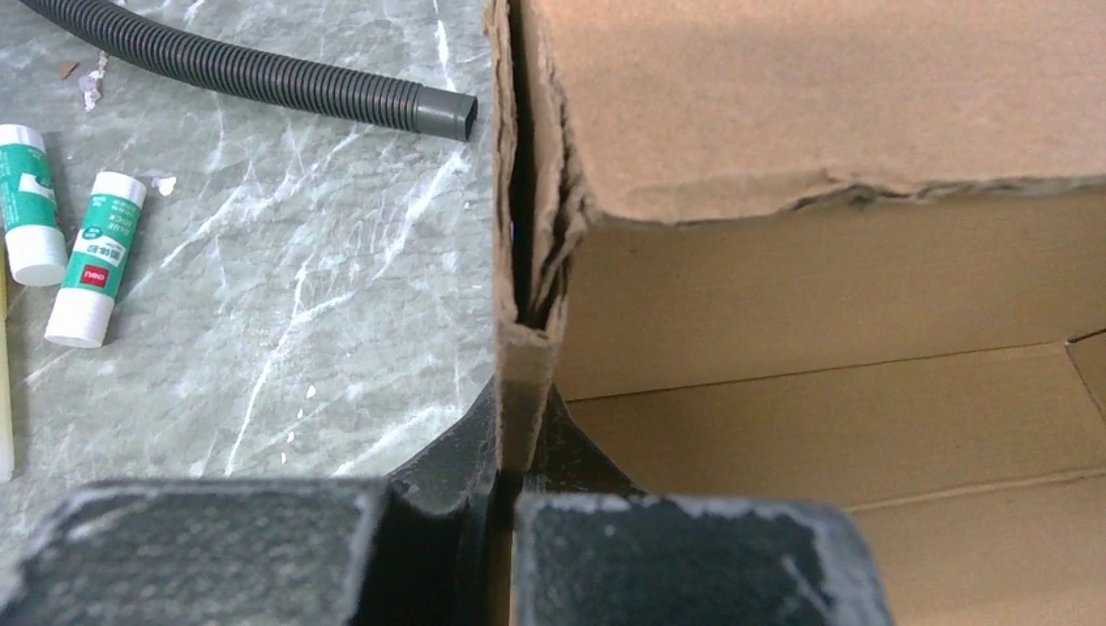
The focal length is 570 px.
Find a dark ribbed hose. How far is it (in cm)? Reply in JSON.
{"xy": [274, 78], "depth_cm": 28.4}
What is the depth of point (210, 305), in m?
0.26
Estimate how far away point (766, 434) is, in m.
0.23
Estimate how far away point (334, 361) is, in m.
0.26
